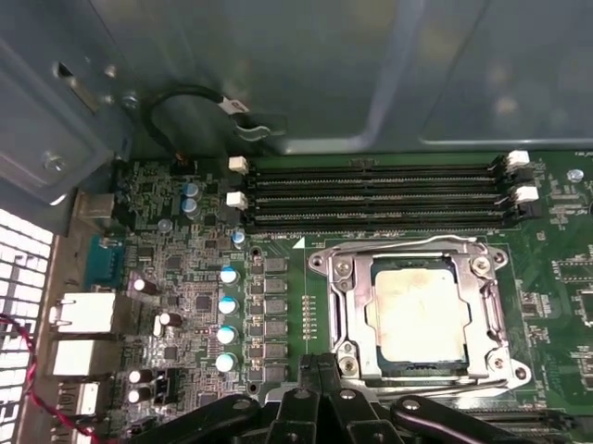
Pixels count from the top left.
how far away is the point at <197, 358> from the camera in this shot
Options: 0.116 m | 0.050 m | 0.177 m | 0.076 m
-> 0.177 m
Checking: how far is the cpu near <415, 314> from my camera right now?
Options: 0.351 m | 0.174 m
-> 0.174 m
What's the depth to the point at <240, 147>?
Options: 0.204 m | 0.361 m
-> 0.204 m
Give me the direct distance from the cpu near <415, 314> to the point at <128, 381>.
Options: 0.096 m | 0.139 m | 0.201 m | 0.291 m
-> 0.139 m
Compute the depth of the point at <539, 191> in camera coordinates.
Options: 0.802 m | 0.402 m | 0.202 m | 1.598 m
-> 0.202 m
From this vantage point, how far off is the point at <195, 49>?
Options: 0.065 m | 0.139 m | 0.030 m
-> 0.139 m
